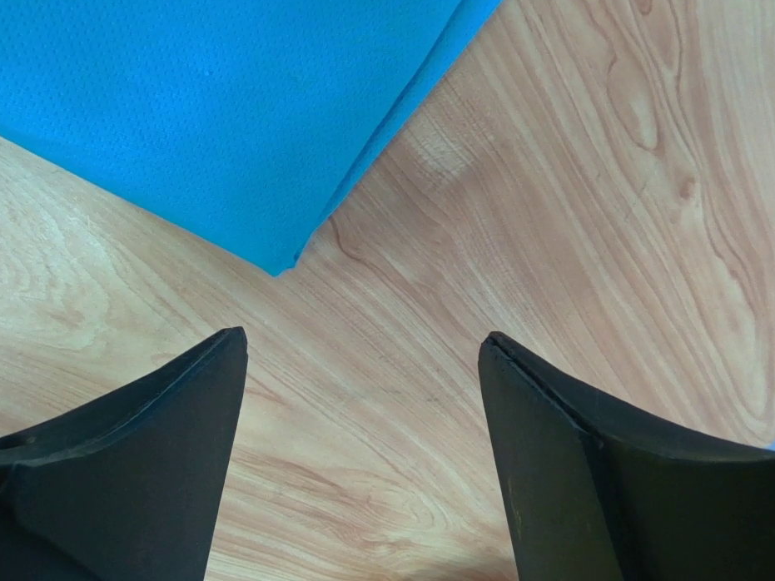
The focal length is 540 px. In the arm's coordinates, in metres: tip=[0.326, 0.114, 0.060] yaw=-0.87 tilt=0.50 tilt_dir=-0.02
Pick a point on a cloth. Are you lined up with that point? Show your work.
Cloth: pixel (220, 96)
Where the gripper would land: (316, 268)
Gap right in the image ~ -0.026 m
Gap up in the image ~ 0.061 m
Image right, in the arm's axes = (cos(yaw), sin(yaw)) = (cos(-0.87), sin(-0.87)) = (0.645, -0.764)
Image up, in the arm's axes = (-sin(yaw), cos(yaw)) = (0.764, 0.645)
Move = gap right * image right + gap up * image up = -0.026 * (0.645, -0.764) + 0.061 * (0.764, 0.645) = (0.030, 0.059) m
Goal = tip + move = (0.326, 0.114) + (0.030, 0.059) = (0.356, 0.173) m
Distance to move = sqrt(0.030**2 + 0.059**2) = 0.066 m
Lined up (within 0.02 m)? 0.066 >= 0.02, so no
